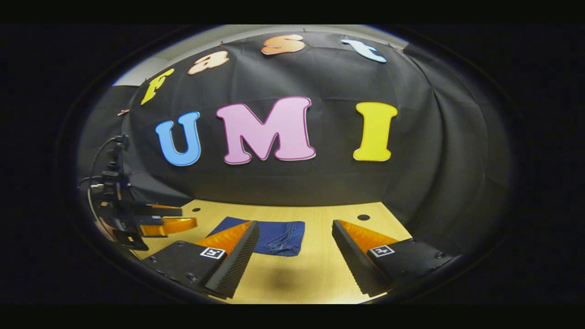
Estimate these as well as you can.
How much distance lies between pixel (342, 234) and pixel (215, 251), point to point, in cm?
10.8 centimeters
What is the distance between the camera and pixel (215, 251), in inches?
2.7 inches
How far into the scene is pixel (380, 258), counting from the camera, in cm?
5.4 centimeters
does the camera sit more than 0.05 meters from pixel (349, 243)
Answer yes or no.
Yes
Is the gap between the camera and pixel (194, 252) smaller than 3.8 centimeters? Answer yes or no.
No
